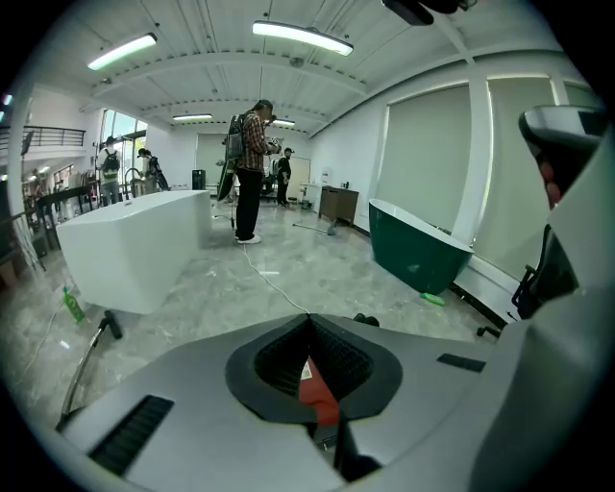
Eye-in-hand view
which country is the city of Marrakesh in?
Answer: Morocco.
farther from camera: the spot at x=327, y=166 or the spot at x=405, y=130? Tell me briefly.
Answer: The spot at x=327, y=166 is deeper.
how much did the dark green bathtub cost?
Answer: Can't tell from the photo.
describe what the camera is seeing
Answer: A fisheye view of a bright showroom-like space with a marble-look floor, white and dark green bathtubs, and several people standing around, some wearing backpack-like gear.
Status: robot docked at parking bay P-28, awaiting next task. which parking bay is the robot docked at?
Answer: The robot is docked at parking bay P-28.
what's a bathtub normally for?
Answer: Bathing or soaking in water.
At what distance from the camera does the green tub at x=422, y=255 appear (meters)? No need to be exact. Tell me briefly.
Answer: It's about 1.1m away.
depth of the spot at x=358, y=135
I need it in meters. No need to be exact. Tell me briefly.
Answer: 2.6m.
